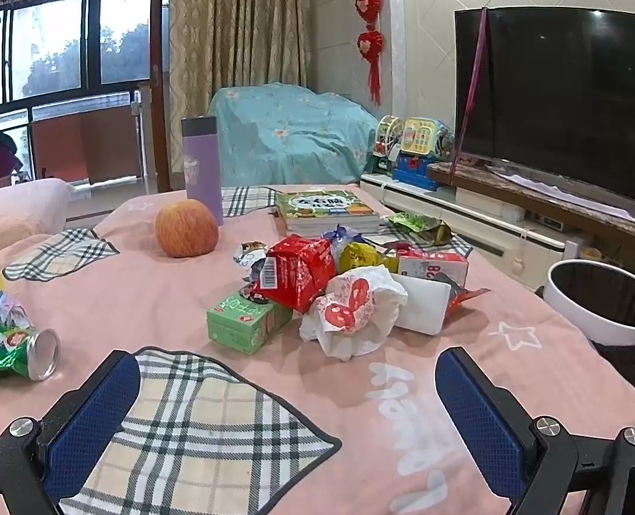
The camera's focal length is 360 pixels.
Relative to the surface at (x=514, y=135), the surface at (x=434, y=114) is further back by 0.52 metres.
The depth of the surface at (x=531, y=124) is 1.21 metres.
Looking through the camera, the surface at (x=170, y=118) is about 2.22 metres away.
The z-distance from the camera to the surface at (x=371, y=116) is 2.00 metres.
